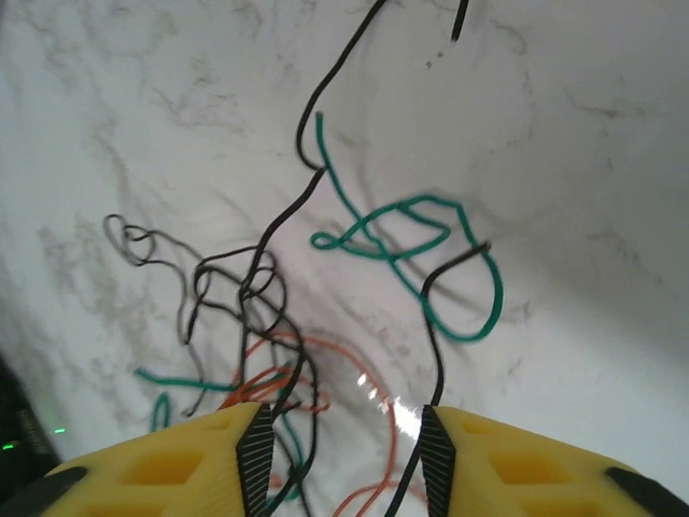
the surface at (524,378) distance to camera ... 0.14m
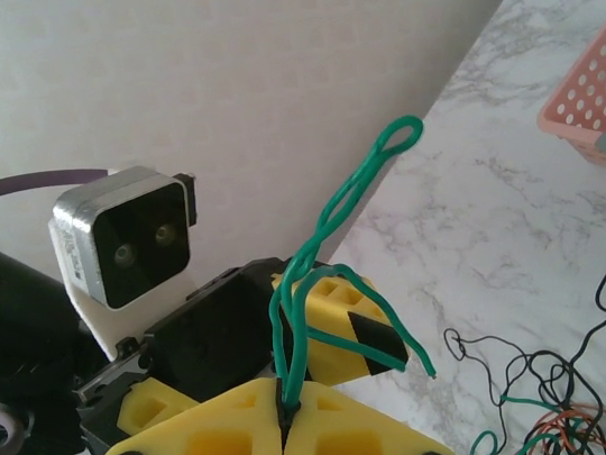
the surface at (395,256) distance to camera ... 0.59m
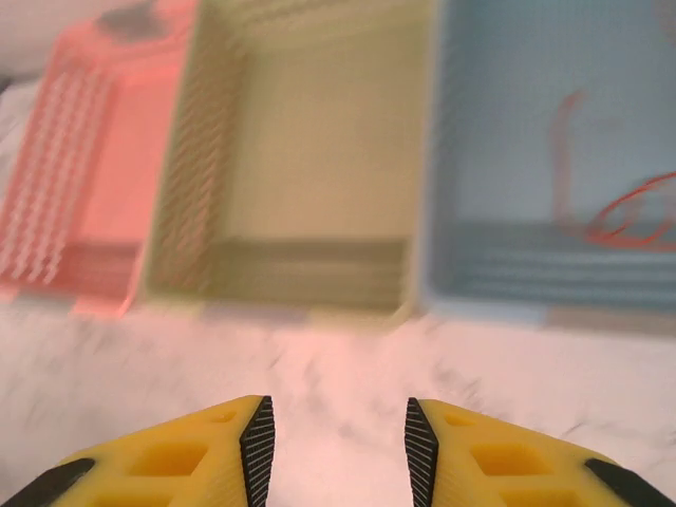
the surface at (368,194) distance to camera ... 0.34m
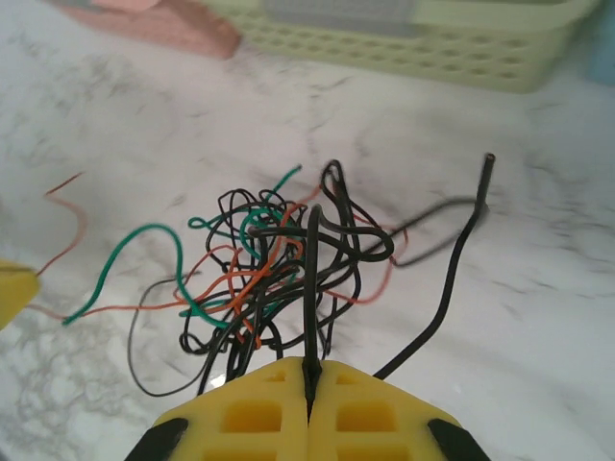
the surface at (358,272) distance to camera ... 0.24m
